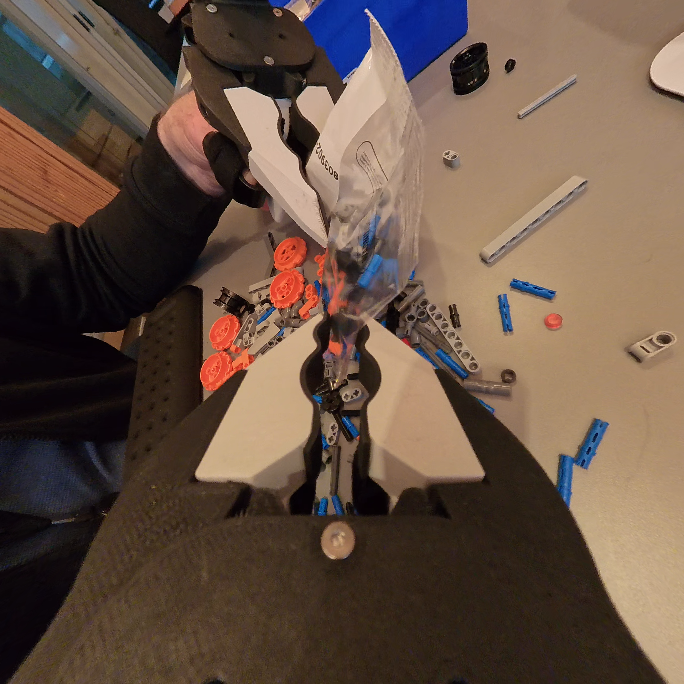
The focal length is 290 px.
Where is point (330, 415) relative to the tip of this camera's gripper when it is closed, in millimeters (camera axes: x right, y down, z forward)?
(-9, 69, 58)

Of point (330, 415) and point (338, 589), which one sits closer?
point (338, 589)

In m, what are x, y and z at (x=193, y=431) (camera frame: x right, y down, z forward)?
(-0.038, 0.023, 0.073)

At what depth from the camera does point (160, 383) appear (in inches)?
12.15

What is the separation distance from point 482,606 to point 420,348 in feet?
0.52

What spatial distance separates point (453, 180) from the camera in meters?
0.23

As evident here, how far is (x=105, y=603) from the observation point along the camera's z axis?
1.78 inches

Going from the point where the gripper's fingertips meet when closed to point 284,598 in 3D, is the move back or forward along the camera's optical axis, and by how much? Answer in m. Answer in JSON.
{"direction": "back", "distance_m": 0.110}

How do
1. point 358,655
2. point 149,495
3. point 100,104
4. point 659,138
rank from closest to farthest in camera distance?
point 358,655
point 149,495
point 659,138
point 100,104

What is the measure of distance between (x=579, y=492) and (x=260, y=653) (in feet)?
0.51

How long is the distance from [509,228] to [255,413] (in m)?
0.20

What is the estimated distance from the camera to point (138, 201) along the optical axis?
0.30 metres

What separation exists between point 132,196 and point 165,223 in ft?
0.12

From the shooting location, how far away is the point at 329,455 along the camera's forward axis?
0.20 metres

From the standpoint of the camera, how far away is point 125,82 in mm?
3500

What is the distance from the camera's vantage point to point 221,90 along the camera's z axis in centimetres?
16.0

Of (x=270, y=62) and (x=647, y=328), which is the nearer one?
(x=647, y=328)

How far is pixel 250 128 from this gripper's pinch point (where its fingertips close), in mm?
116

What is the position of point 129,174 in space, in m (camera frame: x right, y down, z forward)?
(-0.214, -0.169, 0.289)

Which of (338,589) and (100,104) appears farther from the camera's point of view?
(100,104)

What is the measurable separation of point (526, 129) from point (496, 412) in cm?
21.3

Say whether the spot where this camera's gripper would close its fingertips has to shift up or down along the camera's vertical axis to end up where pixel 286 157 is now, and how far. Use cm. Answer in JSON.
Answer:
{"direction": "up", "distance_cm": 8.9}

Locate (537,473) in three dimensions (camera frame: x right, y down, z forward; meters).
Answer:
(0.044, 0.029, 0.064)

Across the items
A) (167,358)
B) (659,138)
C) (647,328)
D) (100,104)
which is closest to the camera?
(647,328)

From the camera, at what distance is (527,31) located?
25.1 centimetres

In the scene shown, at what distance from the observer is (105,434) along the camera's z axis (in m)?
0.31

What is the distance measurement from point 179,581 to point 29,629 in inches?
12.61
